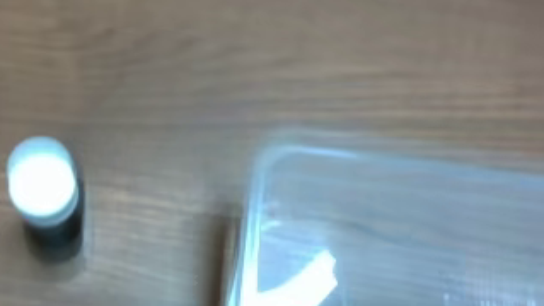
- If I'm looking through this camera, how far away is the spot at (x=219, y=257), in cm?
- Estimated at 35.6 centimeters.
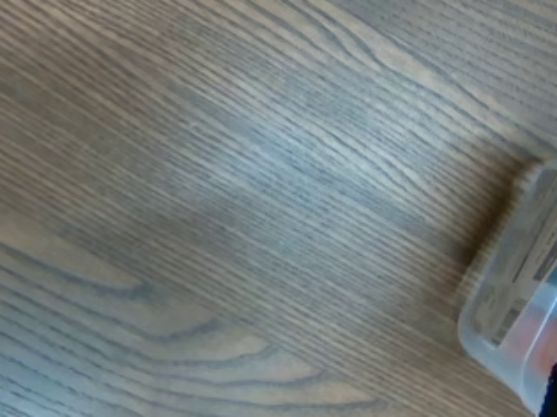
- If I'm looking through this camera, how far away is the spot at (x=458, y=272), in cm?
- Estimated at 30.0 centimeters.
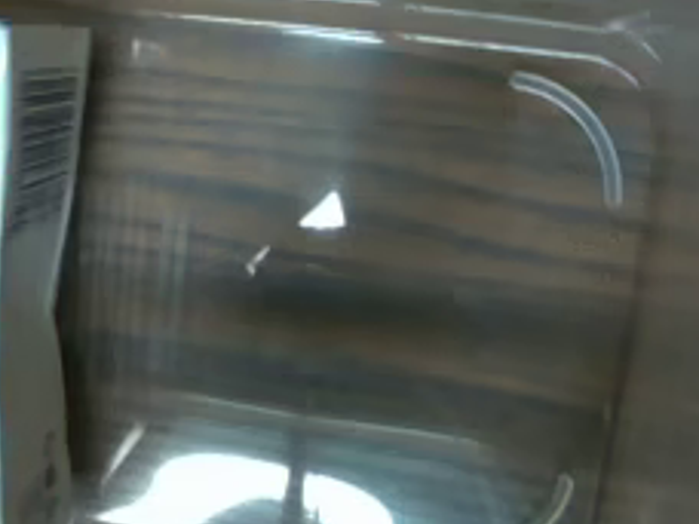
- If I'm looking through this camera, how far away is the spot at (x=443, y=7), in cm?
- Estimated at 19.1 centimeters.
